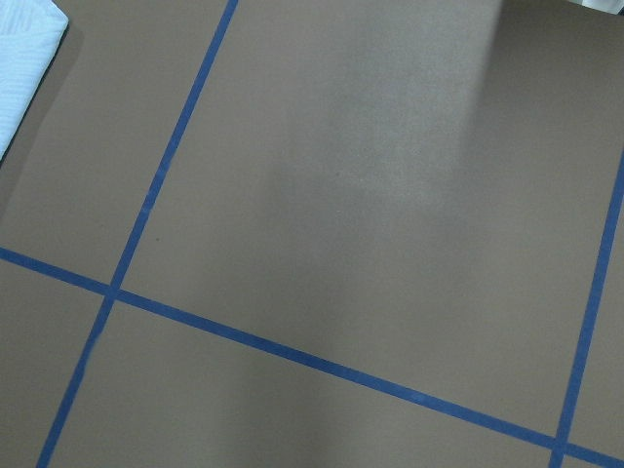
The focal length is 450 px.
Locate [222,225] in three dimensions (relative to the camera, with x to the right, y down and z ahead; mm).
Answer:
(-82, -6, 408)

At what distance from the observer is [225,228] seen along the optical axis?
40.7 centimetres

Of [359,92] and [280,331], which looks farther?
[359,92]

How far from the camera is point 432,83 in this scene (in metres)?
0.425

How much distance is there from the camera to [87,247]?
408 mm

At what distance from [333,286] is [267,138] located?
150 millimetres

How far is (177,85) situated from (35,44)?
0.141 metres

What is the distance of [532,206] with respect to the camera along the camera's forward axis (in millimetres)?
402

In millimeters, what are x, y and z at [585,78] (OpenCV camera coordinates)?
(255, -144, 420)

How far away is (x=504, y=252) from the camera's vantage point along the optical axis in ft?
1.297

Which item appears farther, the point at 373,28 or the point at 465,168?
the point at 373,28

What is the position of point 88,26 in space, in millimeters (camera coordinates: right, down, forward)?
(-224, -205, 448)

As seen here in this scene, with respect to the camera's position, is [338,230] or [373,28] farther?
[373,28]

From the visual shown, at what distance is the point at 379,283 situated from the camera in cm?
39.4

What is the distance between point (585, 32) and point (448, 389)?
0.358m

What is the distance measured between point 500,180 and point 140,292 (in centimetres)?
33.7

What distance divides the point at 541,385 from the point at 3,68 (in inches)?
22.67

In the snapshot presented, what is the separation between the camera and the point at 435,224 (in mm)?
402

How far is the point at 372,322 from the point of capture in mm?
389

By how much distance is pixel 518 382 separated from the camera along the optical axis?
0.376 metres

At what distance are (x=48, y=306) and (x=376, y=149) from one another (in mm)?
327
